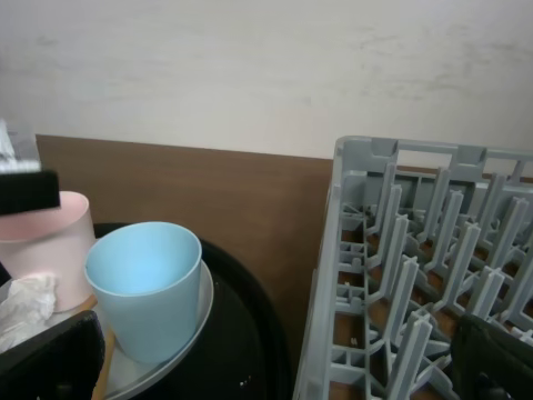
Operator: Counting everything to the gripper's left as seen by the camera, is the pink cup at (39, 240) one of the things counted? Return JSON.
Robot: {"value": "yes"}
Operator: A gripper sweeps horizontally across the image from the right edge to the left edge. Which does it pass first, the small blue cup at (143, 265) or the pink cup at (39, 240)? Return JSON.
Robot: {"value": "the small blue cup"}
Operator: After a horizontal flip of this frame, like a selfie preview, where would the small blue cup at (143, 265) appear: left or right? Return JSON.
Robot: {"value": "right"}
